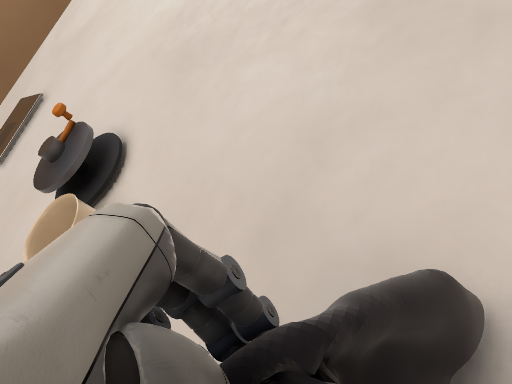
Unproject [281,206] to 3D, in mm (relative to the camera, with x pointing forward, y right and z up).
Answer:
(435, 25, -14)

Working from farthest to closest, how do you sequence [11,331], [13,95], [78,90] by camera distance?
[13,95] > [78,90] > [11,331]

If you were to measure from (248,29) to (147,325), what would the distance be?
24.28 inches

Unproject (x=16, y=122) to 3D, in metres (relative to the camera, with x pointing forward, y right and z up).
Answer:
(1.069, -0.584, 0.170)

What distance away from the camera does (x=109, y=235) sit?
115 mm

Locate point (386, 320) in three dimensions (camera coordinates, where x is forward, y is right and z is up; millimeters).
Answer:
(193, 57, -57)

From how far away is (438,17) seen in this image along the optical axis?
44.0cm

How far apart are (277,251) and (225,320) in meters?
0.224

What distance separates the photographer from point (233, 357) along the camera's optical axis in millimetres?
167

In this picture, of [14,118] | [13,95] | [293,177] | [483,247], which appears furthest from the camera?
[13,95]

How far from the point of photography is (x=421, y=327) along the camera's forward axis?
211 mm

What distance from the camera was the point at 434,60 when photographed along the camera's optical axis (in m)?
0.415

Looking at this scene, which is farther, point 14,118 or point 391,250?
point 14,118

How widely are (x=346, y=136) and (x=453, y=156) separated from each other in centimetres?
10.8

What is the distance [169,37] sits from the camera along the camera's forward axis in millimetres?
813

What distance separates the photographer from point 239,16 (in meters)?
0.692

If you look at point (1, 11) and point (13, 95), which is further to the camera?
point (1, 11)

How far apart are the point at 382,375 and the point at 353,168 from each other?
22.9 cm

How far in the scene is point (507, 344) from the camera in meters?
0.268

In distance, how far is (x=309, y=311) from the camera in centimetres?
35.8

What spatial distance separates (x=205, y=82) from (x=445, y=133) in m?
0.383

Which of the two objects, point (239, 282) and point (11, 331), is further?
point (239, 282)

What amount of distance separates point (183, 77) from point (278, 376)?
0.600m
